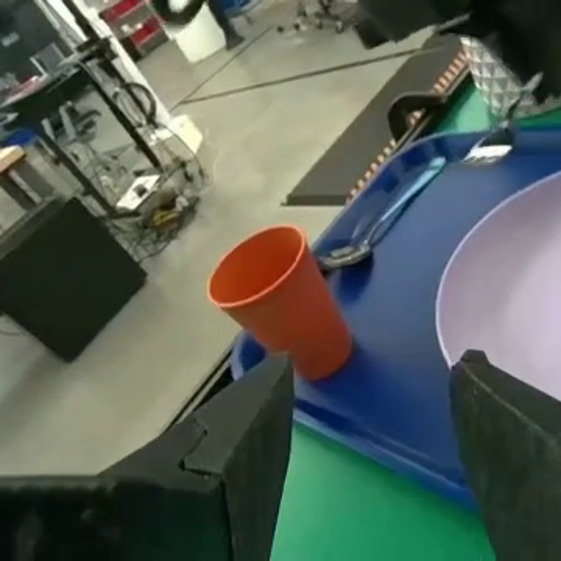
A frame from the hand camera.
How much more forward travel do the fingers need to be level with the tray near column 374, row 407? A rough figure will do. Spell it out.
twenty-two centimetres
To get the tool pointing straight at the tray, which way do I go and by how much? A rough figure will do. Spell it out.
right two centimetres, down fifteen centimetres
